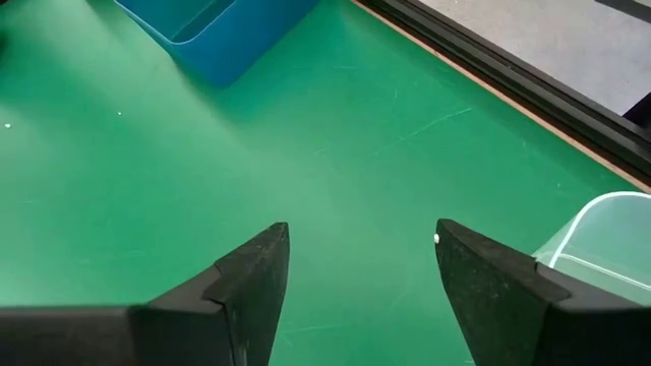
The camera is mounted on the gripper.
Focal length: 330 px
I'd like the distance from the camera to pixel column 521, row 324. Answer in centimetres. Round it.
6 cm
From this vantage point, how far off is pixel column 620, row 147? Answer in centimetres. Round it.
22 cm
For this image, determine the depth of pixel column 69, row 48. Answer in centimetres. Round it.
40 cm
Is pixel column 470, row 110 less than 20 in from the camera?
yes
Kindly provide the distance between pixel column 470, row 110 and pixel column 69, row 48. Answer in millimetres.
460 mm
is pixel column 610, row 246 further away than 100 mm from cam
yes
